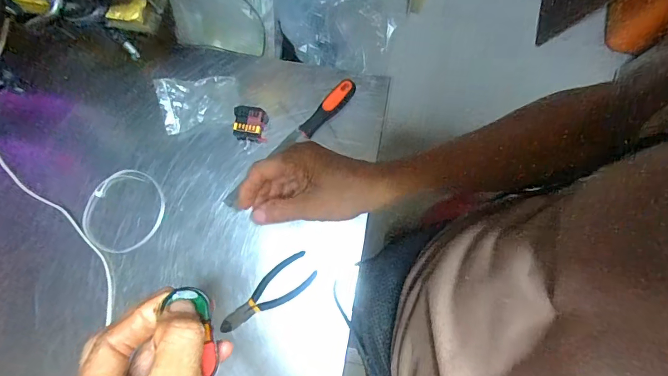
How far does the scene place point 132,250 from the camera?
583 mm

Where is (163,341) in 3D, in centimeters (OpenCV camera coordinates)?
(-8.4, 7.6, 20.1)

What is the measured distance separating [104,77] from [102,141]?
96 mm

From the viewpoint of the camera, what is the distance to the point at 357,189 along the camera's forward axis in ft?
1.213

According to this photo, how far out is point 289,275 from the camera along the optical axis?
578 millimetres

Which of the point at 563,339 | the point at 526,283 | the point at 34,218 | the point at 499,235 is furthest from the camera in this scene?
the point at 34,218

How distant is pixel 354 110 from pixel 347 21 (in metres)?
0.275

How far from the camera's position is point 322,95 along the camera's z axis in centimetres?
61.1

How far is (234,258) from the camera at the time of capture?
1.912 feet

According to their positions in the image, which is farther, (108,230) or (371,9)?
(371,9)

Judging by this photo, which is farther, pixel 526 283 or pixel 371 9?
pixel 371 9

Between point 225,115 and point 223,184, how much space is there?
0.100 metres

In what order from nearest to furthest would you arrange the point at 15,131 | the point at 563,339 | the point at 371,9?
the point at 563,339
the point at 15,131
the point at 371,9

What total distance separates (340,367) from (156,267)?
0.298 metres

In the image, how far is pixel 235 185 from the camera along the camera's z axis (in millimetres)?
594

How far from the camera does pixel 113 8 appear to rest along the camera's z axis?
422mm

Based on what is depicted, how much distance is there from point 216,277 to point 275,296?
89 mm

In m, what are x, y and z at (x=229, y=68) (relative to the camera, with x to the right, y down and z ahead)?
(-0.159, -0.181, 0.617)

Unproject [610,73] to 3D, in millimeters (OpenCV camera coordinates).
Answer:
(977, -405, 1437)

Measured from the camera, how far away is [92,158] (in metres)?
0.618

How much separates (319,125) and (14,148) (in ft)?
1.413

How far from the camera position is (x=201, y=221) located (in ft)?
1.947

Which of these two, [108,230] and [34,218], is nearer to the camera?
[108,230]
